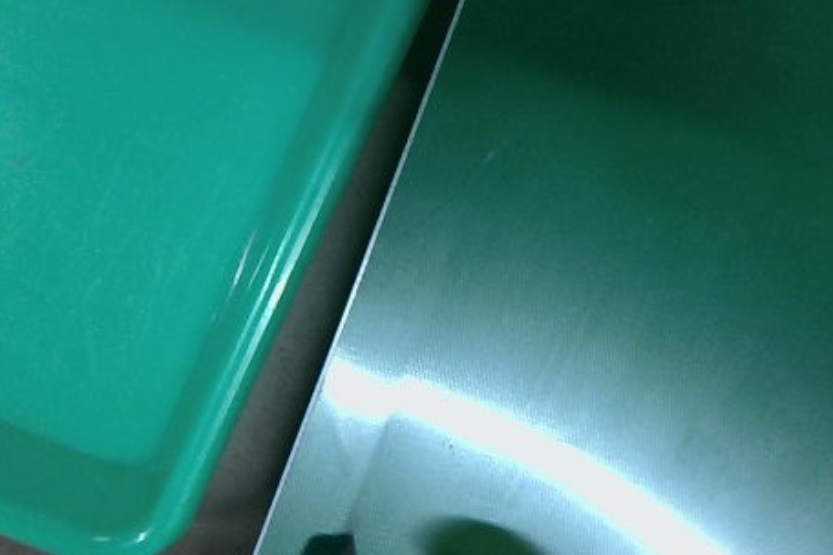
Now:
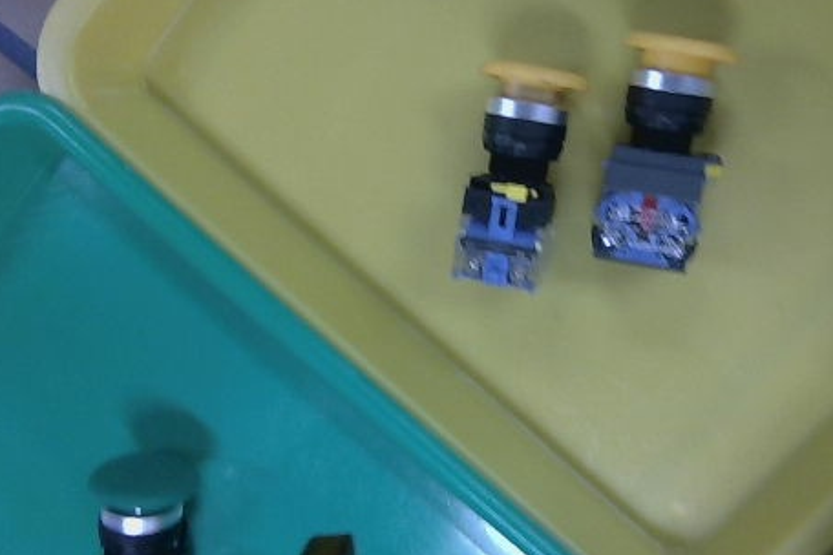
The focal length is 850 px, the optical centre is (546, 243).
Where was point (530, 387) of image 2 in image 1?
out of view
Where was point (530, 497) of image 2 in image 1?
out of view
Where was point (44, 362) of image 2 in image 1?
out of view
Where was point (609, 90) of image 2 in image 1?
out of view
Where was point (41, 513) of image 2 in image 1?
out of view
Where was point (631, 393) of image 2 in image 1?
out of view
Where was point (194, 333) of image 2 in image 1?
out of view
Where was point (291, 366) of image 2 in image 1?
out of view
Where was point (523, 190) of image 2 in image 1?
out of view
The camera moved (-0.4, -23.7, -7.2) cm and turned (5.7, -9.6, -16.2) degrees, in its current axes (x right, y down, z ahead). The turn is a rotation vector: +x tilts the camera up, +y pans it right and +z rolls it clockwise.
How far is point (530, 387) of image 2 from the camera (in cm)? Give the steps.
Match in image 1: out of view, so can't triangulate
Depth by eye ≈ 32.3 cm
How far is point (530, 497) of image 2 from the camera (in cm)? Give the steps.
Match in image 1: out of view, so can't triangulate
Depth by eye ≈ 30.5 cm
